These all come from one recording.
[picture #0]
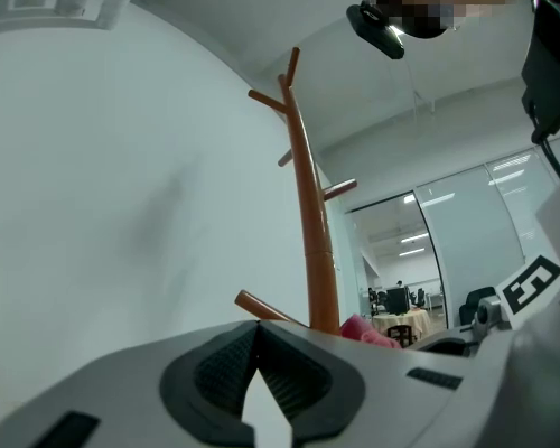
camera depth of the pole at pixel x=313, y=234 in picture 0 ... 0.18 meters
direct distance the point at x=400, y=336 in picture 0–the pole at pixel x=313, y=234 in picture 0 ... 3.41 meters
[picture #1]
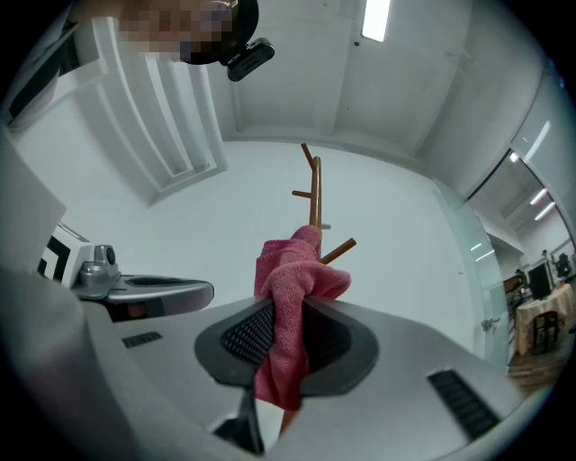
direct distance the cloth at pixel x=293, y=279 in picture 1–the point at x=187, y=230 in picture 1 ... 0.74 meters
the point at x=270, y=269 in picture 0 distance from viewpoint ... 0.56 meters
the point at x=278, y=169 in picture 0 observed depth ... 0.88 meters
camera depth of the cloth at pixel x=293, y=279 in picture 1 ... 0.10 meters
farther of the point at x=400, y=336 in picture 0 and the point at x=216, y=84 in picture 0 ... the point at x=400, y=336 in picture 0
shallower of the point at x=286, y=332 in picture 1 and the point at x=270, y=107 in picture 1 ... the point at x=286, y=332 in picture 1
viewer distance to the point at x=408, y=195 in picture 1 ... 0.86 meters
